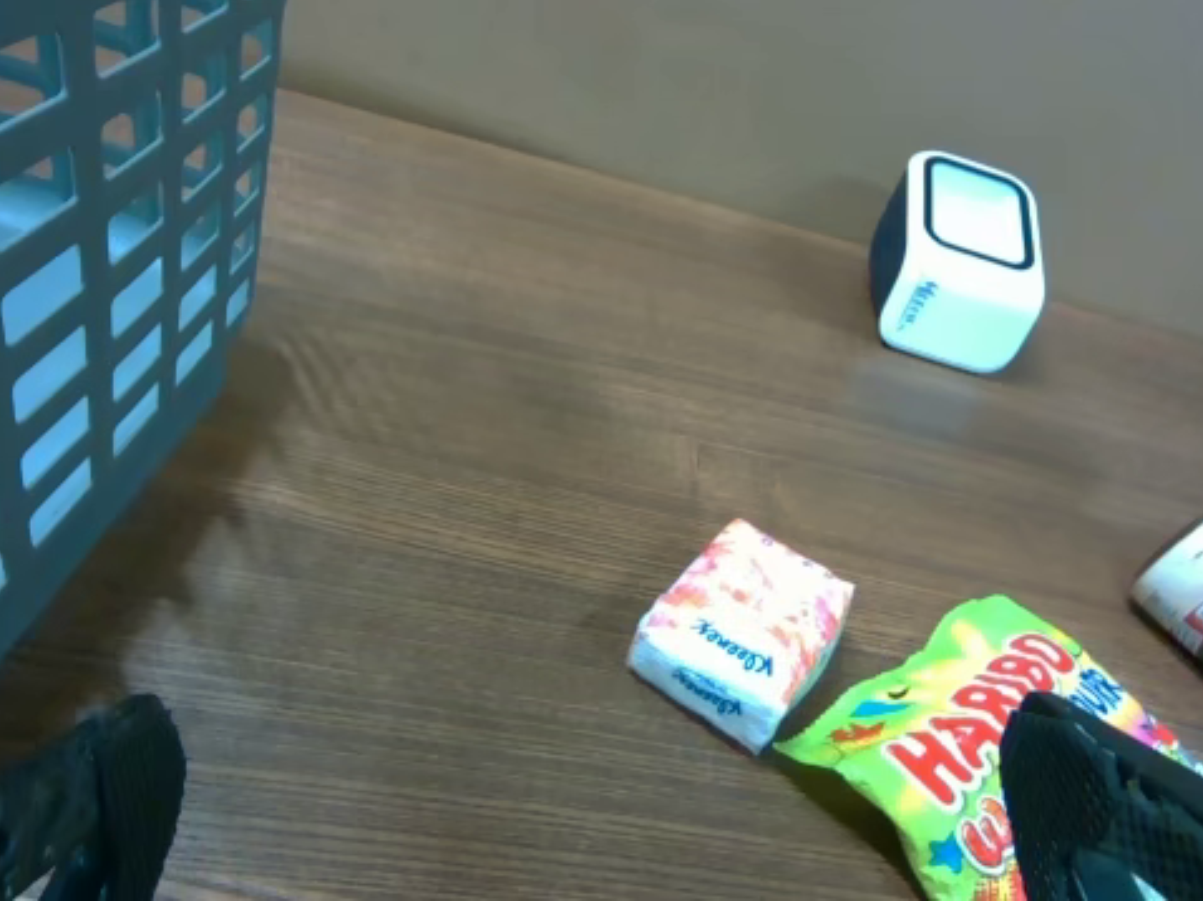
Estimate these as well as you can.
Estimate the offset from the camera to the white barcode scanner in cm, expressed along x right, y down, z forward. Answer: [20.4, -11.0, 47.2]
The camera defines the axes x right, y down, z forward. What's the position of the small Kleenex pack relative to it in cm? Answer: [4.3, 6.1, 26.5]
